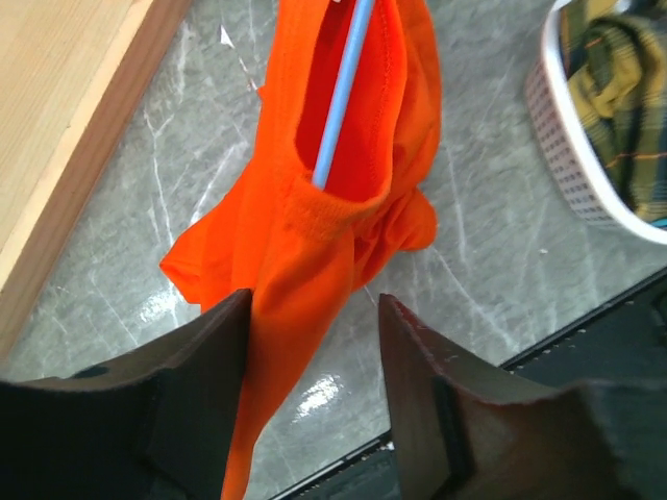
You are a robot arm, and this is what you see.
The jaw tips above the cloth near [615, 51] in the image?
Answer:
no
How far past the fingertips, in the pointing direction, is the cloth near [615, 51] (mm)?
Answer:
256 mm
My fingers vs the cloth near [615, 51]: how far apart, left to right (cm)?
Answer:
right by 23.2 cm
